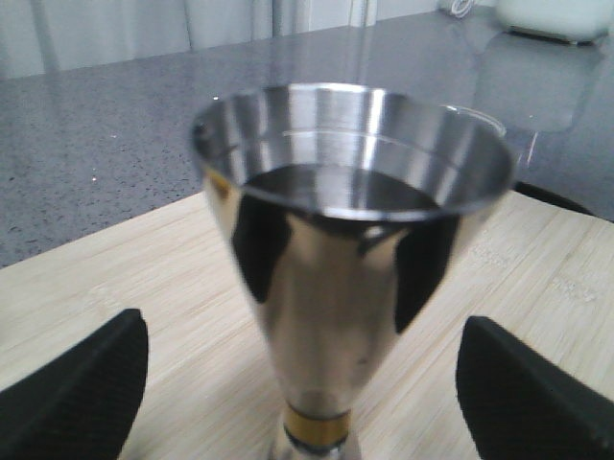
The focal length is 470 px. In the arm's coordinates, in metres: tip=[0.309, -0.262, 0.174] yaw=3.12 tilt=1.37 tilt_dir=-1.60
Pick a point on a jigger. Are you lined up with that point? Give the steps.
Jigger: at (348, 192)
Going straight down, the gripper lands at: (305, 344)
Gap right in the image ~ 0.007 m
Gap up in the image ~ 0.008 m
Image right, in the arm's axes = (cos(yaw), sin(yaw)) = (cos(3.12), sin(3.12)) = (-1.000, 0.022)
Image up, in the arm's axes = (-sin(yaw), cos(yaw)) = (-0.022, -1.000)
Move = gap right * image right + gap up * image up = 0.007 * (-1.000, 0.022) + 0.008 * (-0.022, -1.000) = (-0.007, -0.008) m
Goal = tip + move = (0.309, -0.262) + (-0.007, -0.008) = (0.302, -0.270) m
Distance to move = sqrt((-0.007)**2 + (-0.008)**2) = 0.011 m
Lined up (within 0.02 m)? 0.011 < 0.02, so yes
